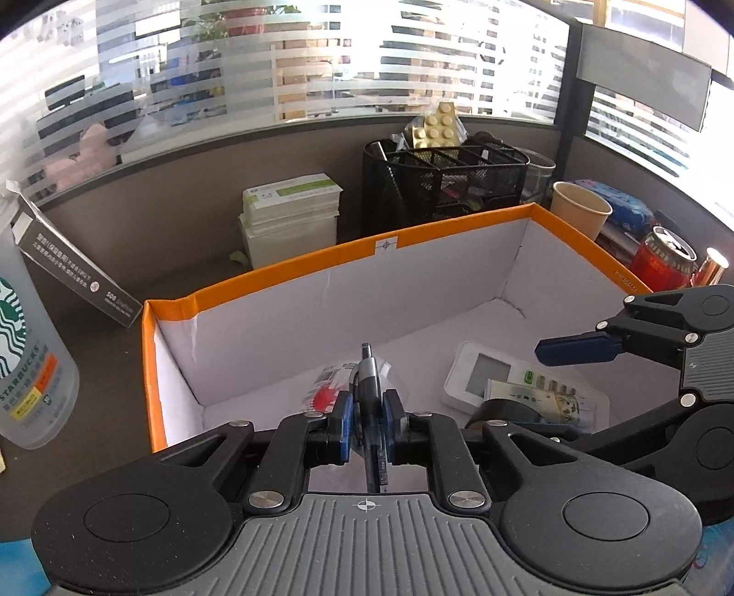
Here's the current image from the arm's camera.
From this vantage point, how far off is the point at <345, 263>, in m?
0.193
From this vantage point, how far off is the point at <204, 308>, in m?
0.163
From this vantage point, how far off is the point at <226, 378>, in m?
0.206
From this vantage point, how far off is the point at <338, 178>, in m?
0.362
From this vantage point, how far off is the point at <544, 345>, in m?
0.187
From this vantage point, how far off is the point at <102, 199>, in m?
0.245
